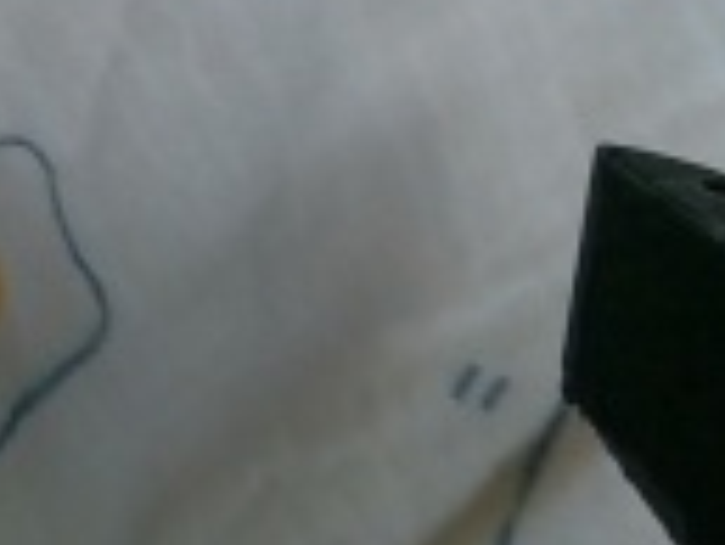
- If I'm looking through this camera, how far away is the folded cloth near [92, 126], in millimeters?
- 125 mm
- Judge whether the surface at [306, 199] lies more than 300 mm away from the camera.
- No
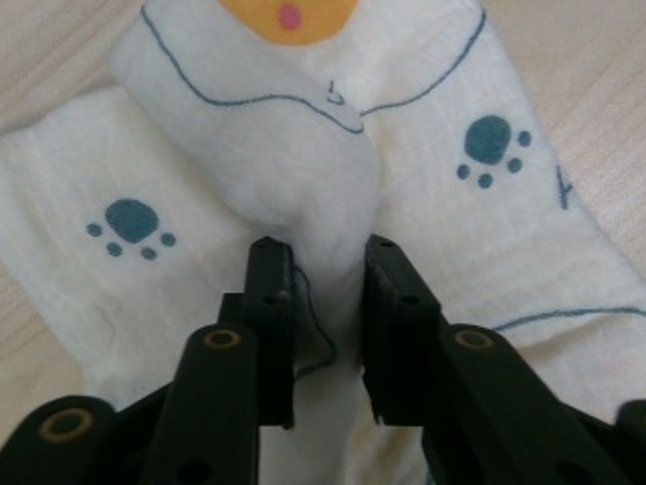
- If I'm looking through this camera, how far away is the white cloth near [299, 182], in millimeters?
- 89 mm
- Judge whether the surface at [517, 25] lies more than 48 mm away from the camera.
- Yes
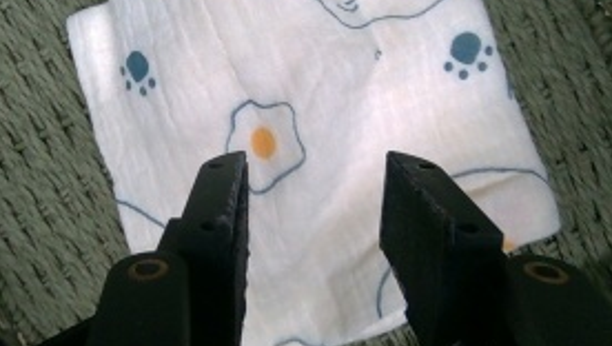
- If I'm looking through this camera, how far away is the cloth near [304, 63], in millimeters?
- 158 mm
- Judge whether the surface at [165, 307] lies more than 100 mm away from the camera.
- No
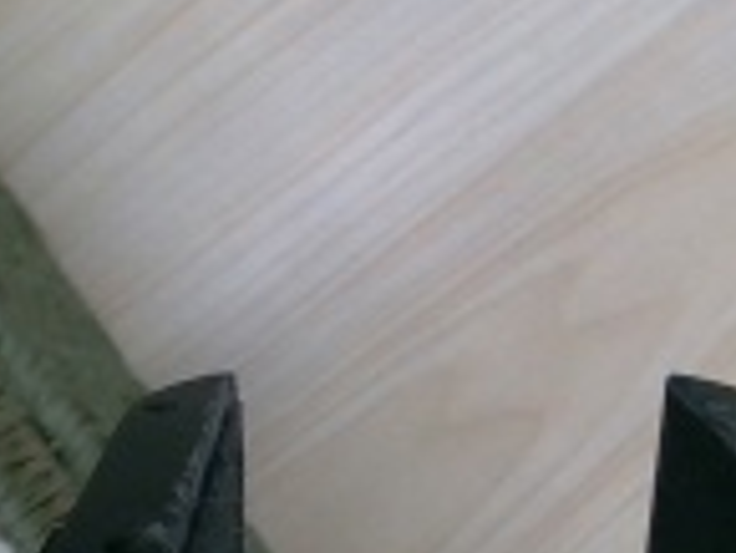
- If I'm looking through this camera, how far away is the surface at [261, 175], in millimeters?
- 273 mm
- Judge whether the surface at [403, 443] lies more than 450 mm away from the camera.
- No
